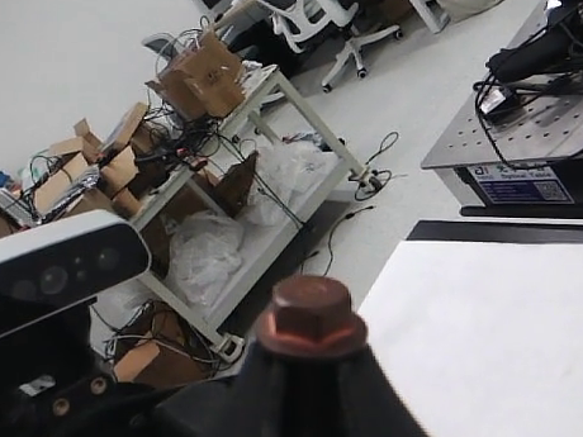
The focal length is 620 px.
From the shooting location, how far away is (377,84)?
3172 mm

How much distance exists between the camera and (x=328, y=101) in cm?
351.1

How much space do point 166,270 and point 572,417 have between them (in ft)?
7.030

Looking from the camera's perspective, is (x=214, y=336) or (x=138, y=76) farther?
(x=138, y=76)

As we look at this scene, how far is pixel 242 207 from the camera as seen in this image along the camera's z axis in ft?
8.447

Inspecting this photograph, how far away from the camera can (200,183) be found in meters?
2.561

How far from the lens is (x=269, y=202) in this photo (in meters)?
2.415

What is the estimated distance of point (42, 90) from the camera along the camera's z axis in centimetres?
367.4

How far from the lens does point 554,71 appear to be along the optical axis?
0.685 m

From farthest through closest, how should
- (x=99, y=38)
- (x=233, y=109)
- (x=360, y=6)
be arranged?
(x=99, y=38) → (x=360, y=6) → (x=233, y=109)

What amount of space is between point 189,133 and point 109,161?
30.0cm

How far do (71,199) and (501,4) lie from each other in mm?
2030

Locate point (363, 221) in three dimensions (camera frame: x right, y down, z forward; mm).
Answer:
(266, 9, 2316)

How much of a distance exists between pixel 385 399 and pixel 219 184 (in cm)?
249.1

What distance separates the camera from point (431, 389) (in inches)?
23.37

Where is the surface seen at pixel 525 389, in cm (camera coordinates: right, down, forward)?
(19.3, 14.1, 51.9)

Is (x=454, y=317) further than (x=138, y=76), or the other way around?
(x=138, y=76)

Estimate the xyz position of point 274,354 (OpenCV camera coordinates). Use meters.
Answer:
(-0.003, 0.023, 0.109)

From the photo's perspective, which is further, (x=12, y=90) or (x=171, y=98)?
(x=12, y=90)

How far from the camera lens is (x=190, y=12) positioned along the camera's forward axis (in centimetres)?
402.9

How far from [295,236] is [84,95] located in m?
1.893

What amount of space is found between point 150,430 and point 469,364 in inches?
18.86

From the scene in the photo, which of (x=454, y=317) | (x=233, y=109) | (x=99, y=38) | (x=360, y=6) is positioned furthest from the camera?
(x=99, y=38)
